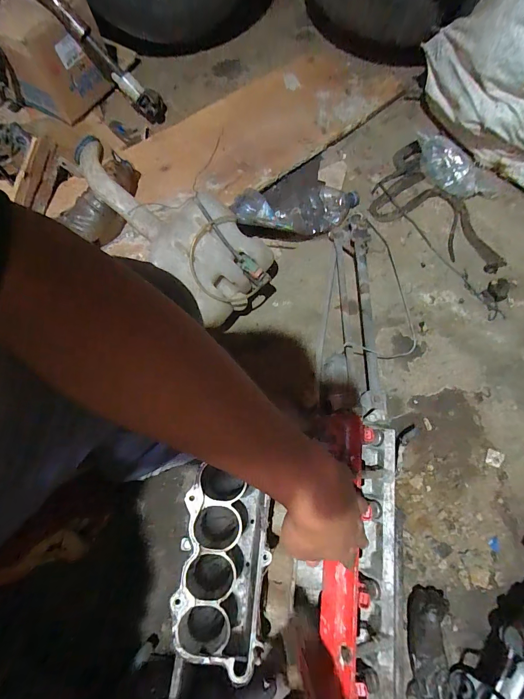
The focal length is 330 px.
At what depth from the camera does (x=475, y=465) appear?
24.13 inches

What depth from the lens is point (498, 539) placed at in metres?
0.57

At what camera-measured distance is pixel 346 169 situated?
803 mm

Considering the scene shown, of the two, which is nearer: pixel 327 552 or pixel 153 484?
pixel 327 552

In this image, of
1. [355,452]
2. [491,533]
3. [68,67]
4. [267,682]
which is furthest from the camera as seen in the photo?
[68,67]

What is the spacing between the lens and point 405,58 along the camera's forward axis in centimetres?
84.6

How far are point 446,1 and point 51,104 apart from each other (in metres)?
0.95

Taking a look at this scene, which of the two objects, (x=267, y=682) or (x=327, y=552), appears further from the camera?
(x=267, y=682)

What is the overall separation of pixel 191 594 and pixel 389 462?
296 millimetres

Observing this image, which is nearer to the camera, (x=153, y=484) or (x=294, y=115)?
(x=153, y=484)

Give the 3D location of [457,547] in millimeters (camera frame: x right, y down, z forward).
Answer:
(341, 346, 573)

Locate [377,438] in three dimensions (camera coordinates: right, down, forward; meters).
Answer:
(0.161, 0.124, 0.457)

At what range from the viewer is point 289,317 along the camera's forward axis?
0.71 metres

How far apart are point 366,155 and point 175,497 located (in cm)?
88.4

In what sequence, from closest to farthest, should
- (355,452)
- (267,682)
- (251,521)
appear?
(355,452)
(251,521)
(267,682)

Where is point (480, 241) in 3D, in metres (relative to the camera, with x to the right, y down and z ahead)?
(0.479, -0.237, 0.722)

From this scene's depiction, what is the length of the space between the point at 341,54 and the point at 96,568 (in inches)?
49.63

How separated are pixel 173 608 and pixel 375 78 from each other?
1.19 metres

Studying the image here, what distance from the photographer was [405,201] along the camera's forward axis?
773 mm

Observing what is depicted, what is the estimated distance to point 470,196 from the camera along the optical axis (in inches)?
29.48

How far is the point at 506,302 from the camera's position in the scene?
26.99 inches

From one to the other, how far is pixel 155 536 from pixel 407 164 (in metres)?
0.98

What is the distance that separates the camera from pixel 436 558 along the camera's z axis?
1.876 feet
